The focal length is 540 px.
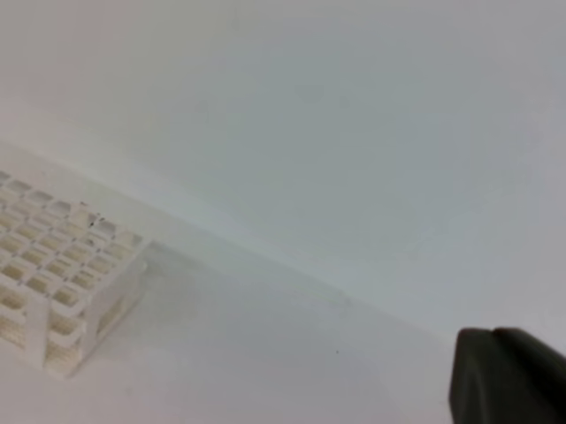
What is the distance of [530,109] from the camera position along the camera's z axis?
1.163ft

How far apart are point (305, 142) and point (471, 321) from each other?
20.7 centimetres

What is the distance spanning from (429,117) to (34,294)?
0.28 meters

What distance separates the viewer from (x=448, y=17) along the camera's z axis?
338mm

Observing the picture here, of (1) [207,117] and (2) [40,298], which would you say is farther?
(1) [207,117]

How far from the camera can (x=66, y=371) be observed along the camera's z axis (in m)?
0.34

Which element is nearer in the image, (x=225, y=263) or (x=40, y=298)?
(x=40, y=298)

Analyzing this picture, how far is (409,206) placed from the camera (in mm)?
416

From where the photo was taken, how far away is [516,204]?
39.1 centimetres

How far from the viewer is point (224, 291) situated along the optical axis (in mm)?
439

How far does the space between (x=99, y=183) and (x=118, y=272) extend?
181 millimetres

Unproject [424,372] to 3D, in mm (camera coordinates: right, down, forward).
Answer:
(122, 116, 434)

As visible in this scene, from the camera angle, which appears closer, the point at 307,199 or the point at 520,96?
the point at 520,96

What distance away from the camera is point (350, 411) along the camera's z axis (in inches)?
15.09

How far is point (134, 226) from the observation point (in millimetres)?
469

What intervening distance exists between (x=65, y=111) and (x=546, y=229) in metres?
0.40

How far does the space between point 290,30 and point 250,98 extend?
2.35 inches

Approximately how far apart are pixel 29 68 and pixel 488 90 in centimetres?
36.6

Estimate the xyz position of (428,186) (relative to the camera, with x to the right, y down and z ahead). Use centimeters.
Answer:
(11.6, -3.1, 40.3)

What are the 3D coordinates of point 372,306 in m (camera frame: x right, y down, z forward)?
(0.088, 0.069, 0.474)

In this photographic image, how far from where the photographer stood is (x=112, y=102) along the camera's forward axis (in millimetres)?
449
